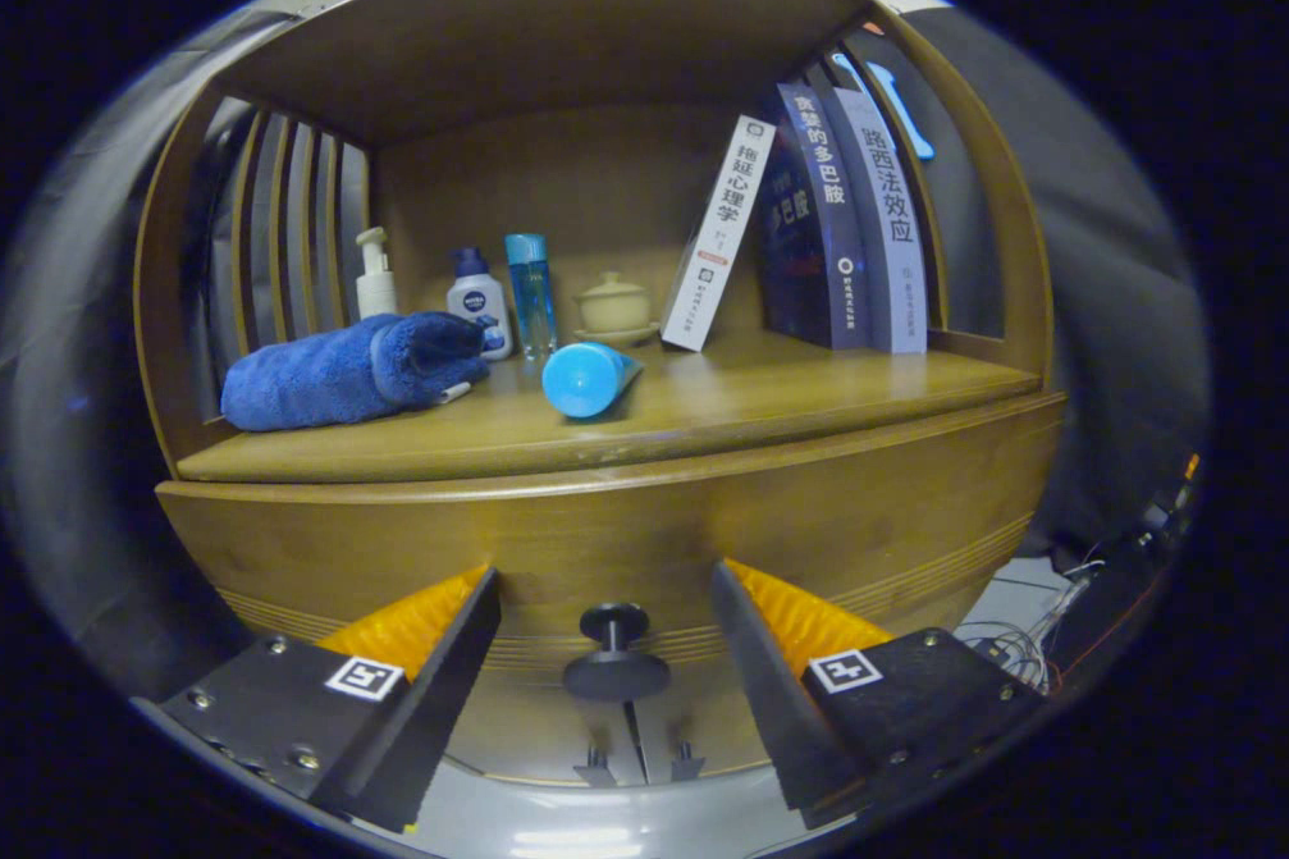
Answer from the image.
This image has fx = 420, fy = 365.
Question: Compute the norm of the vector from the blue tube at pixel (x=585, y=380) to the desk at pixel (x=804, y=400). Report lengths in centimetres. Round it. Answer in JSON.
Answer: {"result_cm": 10}

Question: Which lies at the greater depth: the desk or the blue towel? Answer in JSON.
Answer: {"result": "blue towel"}

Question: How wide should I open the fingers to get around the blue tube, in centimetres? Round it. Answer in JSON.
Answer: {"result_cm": 4}

